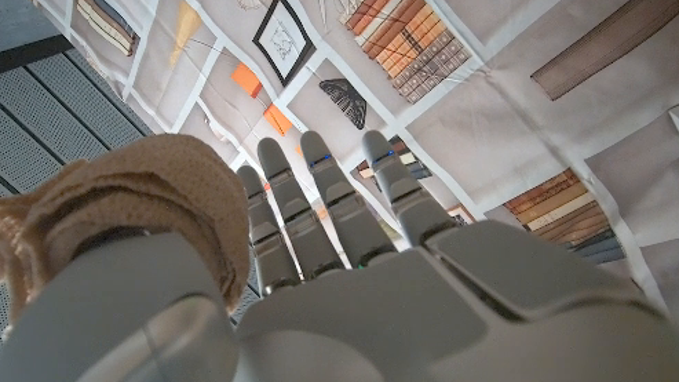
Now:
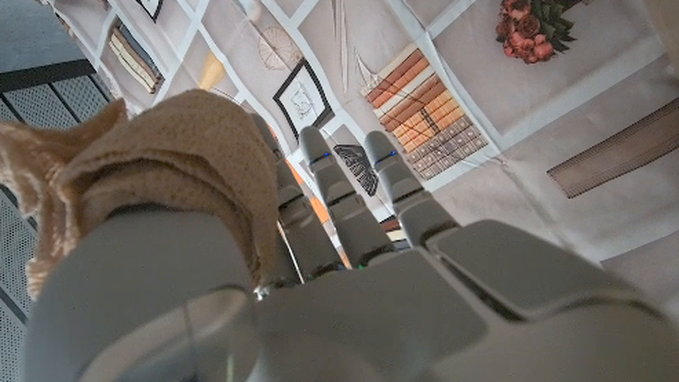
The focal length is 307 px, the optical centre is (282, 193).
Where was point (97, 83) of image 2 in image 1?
[72, 59]
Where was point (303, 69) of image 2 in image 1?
[280, 4]
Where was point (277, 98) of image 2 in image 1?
[257, 40]
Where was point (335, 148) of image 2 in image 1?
[320, 84]
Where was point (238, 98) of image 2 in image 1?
[218, 46]
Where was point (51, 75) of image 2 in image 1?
[24, 56]
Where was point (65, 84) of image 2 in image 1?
[41, 65]
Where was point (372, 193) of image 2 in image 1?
[361, 127]
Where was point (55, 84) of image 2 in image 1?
[31, 66]
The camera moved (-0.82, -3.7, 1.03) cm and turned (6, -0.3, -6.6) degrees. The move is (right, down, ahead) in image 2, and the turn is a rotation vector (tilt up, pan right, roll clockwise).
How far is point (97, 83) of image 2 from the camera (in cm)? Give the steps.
Same point in image 1: (72, 59)
Lens distortion: small, but non-square pixels can throw off triangulation
Depth ≈ 157.4 cm
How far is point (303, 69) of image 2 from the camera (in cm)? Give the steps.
Same point in image 1: (280, 4)
Lens distortion: small, but non-square pixels can throw off triangulation
Depth ≈ 55.7 cm
